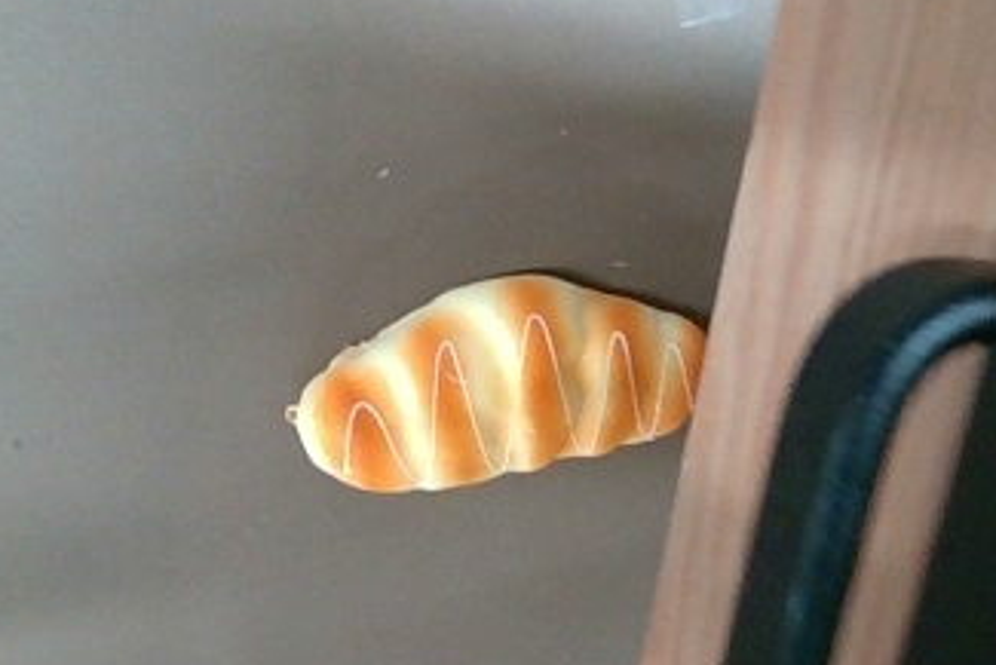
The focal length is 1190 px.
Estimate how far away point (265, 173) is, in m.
0.350
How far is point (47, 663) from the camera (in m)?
0.379
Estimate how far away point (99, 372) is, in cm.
35.5
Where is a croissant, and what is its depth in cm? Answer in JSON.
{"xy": [513, 375], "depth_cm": 35.4}
